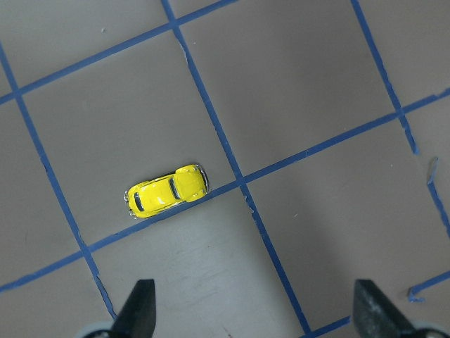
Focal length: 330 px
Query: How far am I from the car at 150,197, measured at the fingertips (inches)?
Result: 11.1 inches
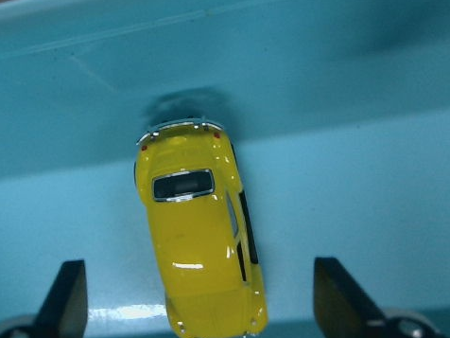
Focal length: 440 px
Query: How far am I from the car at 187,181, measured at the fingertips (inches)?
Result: 1.5 inches
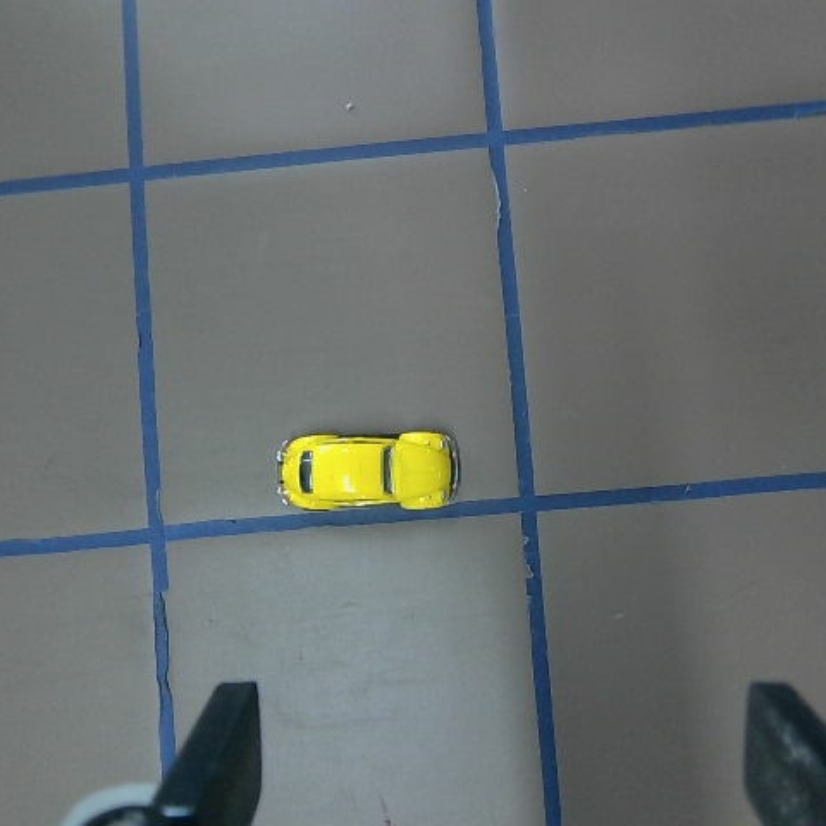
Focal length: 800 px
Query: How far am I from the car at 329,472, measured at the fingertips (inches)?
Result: 12.8 inches
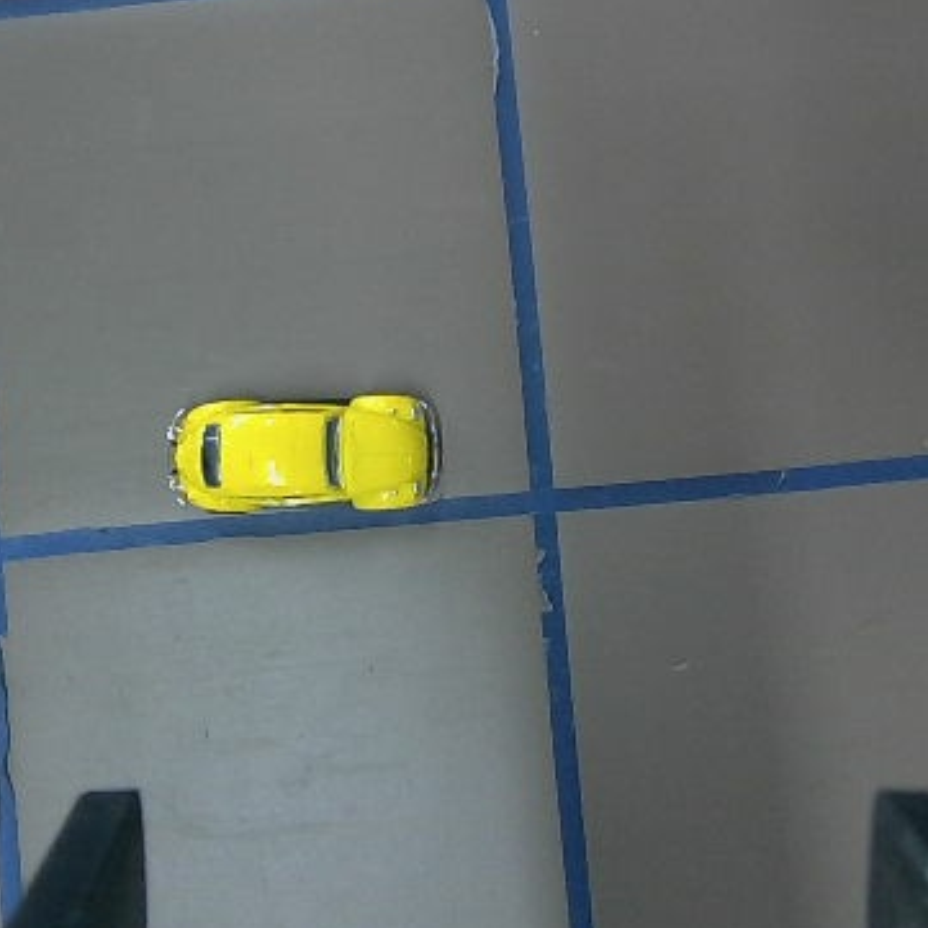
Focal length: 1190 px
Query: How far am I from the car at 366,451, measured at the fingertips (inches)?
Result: 12.8 inches
